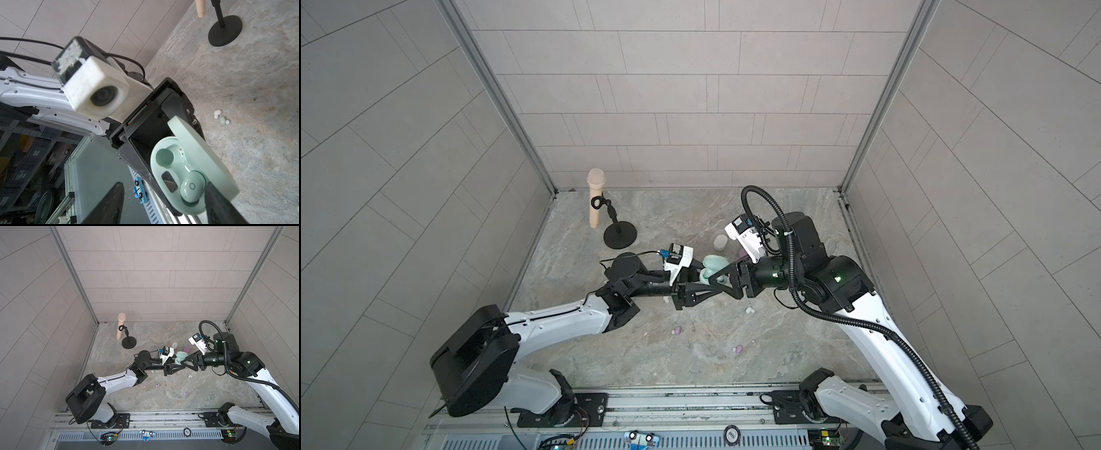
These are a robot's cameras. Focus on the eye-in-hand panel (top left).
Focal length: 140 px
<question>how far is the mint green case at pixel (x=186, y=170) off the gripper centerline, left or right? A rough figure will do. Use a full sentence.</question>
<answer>Seen from the wrist camera, the mint green case at pixel (x=186, y=170) is offset from the fingertips by 2 cm right.</answer>
